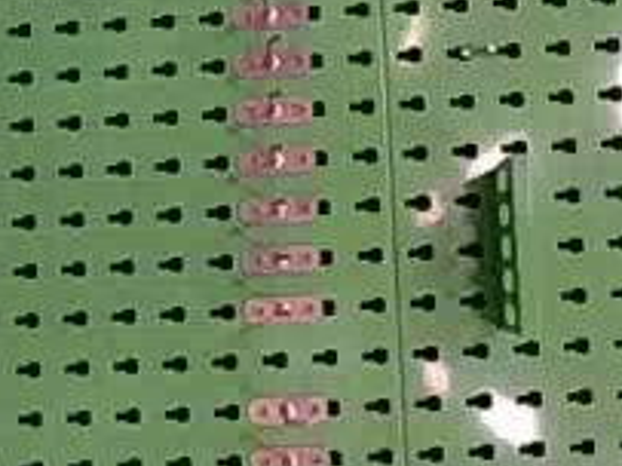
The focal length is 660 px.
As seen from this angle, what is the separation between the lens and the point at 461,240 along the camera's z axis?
0.66 metres

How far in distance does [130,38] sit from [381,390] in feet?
1.44

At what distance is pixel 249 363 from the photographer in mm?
653

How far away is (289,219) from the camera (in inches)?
26.06

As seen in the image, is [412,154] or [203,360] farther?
[412,154]

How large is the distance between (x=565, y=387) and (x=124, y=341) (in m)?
0.44

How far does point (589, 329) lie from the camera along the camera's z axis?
2.172 ft

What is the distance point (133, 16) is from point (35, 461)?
0.46 m

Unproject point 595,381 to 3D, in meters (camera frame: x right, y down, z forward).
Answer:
(0.279, 0.147, 0.658)

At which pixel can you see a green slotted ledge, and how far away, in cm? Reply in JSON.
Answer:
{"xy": [504, 243], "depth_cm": 62.4}

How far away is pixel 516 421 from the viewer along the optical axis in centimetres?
65.4

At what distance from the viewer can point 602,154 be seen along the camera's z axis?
0.67 m

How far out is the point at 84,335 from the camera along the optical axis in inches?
25.68

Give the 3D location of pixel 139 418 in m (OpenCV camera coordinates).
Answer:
(-0.177, 0.191, 0.667)

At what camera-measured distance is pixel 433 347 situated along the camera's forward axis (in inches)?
26.73

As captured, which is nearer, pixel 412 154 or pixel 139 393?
pixel 139 393

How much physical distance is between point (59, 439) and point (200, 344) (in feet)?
0.56
